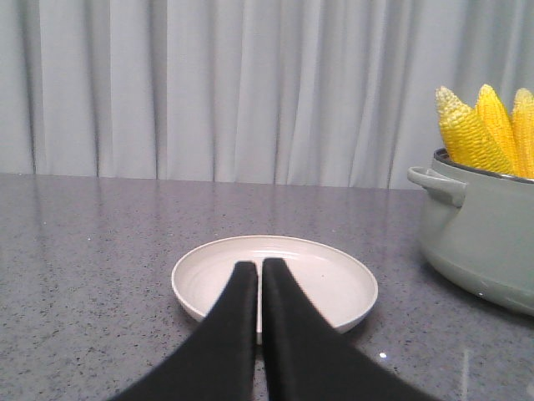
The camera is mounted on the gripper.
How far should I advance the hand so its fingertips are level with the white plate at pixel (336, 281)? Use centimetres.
25.7 centimetres

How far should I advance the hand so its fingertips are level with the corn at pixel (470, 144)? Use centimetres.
30.4 centimetres

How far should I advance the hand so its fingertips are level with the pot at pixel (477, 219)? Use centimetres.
24.8 centimetres

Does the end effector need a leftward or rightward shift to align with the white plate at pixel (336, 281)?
right

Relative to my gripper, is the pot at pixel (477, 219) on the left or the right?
right

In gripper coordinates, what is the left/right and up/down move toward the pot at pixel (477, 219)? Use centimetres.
20.9 centimetres to the right / 10.5 centimetres down

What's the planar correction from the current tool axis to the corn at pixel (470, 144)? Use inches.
8.6 inches to the right / 1.9 inches down

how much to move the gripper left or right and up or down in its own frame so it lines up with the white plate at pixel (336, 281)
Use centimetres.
8.4 centimetres to the right / 18.1 centimetres down

